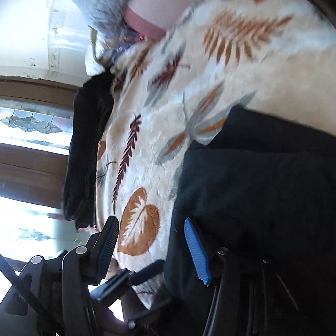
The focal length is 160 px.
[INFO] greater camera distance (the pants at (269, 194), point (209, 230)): point (209, 230)
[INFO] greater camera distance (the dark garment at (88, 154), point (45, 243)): point (45, 243)
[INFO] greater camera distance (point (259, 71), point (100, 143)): point (100, 143)
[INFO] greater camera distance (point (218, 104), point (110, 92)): point (110, 92)
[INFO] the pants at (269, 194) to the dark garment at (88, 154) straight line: 25 in
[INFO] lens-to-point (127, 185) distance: 13 in
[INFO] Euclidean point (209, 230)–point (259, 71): 6 in
